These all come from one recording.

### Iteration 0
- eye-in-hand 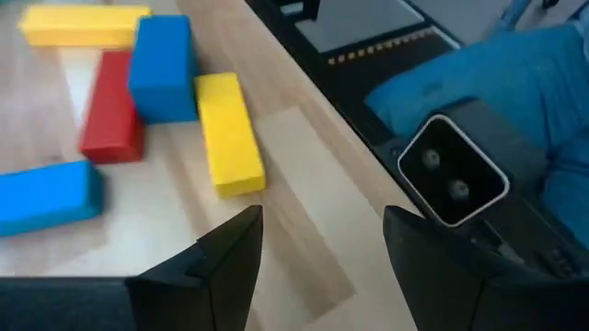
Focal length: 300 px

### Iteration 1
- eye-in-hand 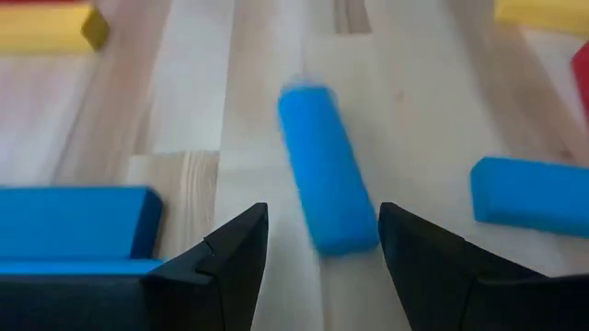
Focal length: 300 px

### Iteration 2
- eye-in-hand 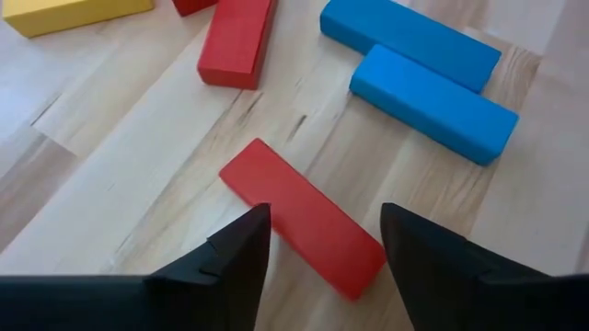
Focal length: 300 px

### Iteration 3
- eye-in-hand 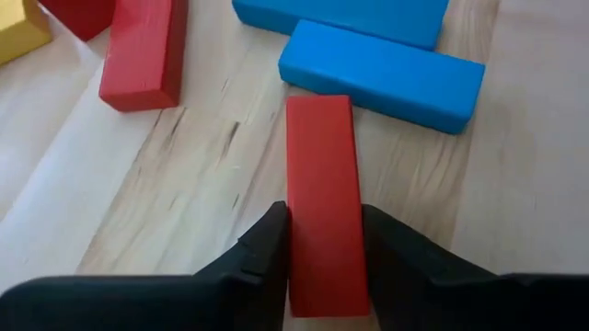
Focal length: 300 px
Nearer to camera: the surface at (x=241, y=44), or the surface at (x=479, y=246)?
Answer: the surface at (x=479, y=246)
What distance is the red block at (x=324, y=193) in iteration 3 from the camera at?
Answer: 94 millimetres
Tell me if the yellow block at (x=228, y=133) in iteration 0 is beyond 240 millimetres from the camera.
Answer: nope
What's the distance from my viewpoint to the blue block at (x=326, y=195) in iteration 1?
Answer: 116 millimetres
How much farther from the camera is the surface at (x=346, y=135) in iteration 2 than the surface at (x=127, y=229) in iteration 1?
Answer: 38 millimetres
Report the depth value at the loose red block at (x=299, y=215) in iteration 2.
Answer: 125 millimetres
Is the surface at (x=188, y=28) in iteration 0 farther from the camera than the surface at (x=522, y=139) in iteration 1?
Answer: yep
